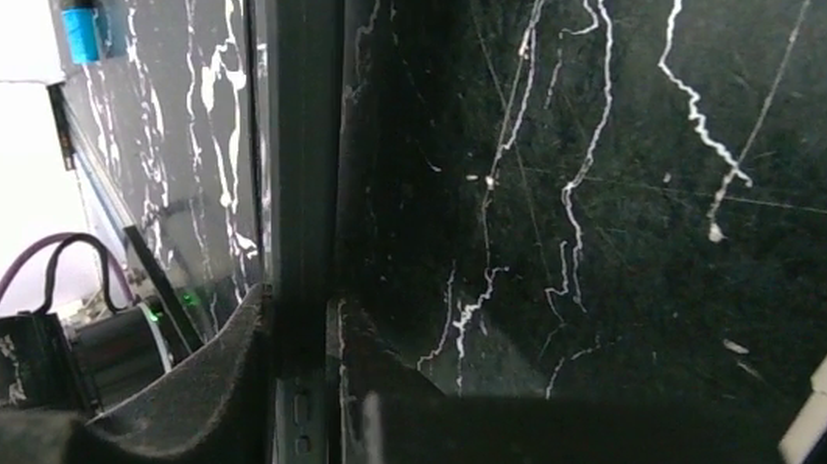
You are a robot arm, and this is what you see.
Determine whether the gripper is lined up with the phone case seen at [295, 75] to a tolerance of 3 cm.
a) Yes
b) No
b) No
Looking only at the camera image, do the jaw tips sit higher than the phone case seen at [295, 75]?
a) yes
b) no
b) no
